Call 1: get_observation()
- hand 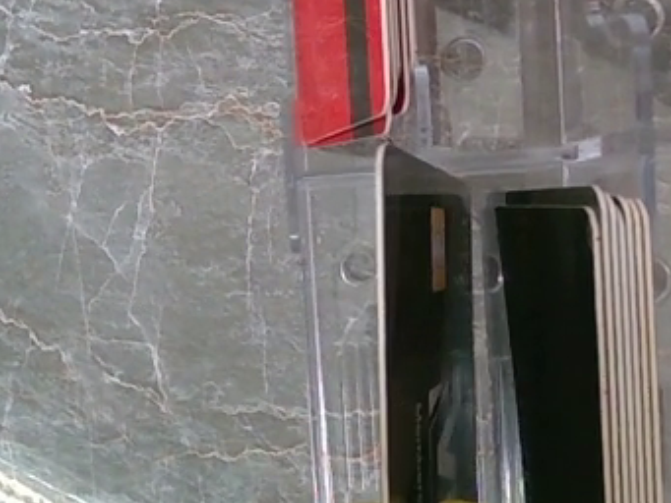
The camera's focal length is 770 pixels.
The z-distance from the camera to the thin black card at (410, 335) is 8.4 centimetres.
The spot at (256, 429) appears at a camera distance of 16.7 centimetres.
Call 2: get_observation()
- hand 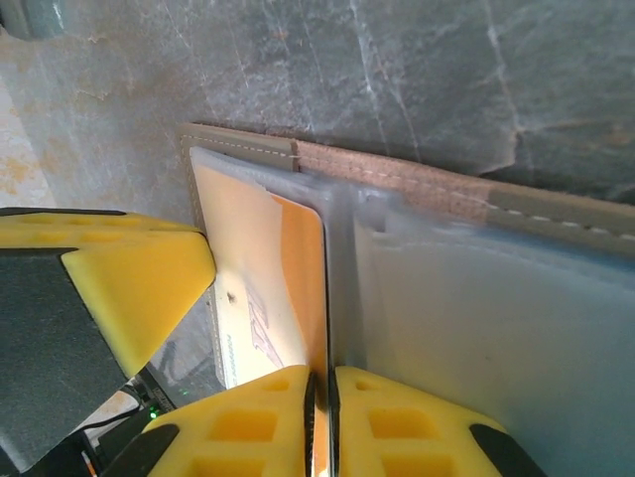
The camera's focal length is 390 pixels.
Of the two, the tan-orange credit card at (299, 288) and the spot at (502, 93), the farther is the tan-orange credit card at (299, 288).
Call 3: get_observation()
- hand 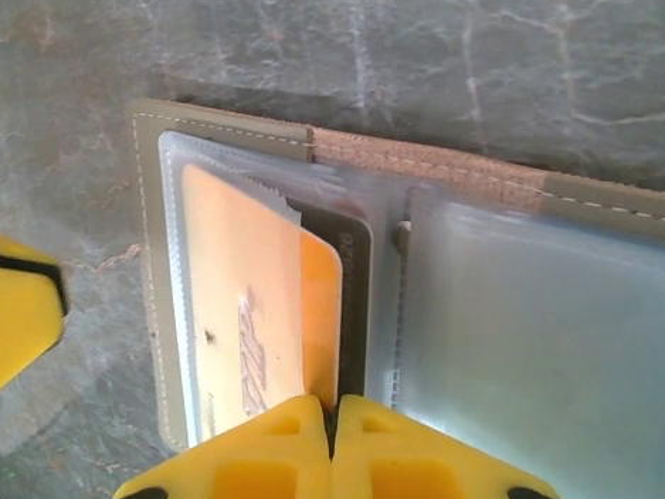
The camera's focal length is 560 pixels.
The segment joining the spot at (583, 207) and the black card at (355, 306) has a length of 3.7 centimetres.
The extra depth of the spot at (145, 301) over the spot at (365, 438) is 9.4 centimetres.
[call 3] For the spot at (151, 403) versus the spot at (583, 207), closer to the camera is the spot at (583, 207).
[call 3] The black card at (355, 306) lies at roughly 8.9 centimetres from the camera.
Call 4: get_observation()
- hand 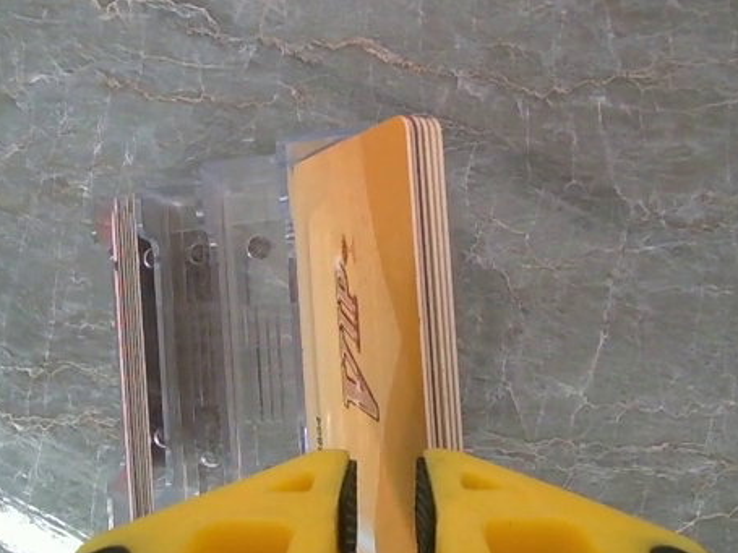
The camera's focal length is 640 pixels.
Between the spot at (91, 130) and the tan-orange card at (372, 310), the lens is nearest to the tan-orange card at (372, 310).
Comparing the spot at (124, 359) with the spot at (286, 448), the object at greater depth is the spot at (286, 448).
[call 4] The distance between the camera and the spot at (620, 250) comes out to 20.6 centimetres.
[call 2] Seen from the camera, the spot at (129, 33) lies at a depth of 12.9 centimetres.
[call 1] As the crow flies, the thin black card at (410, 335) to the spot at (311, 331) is 8.0 centimetres.
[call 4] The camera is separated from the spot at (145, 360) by 16.8 centimetres.
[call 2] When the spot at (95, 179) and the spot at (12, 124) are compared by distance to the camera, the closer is the spot at (95, 179).
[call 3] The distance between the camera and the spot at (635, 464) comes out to 7.5 centimetres.
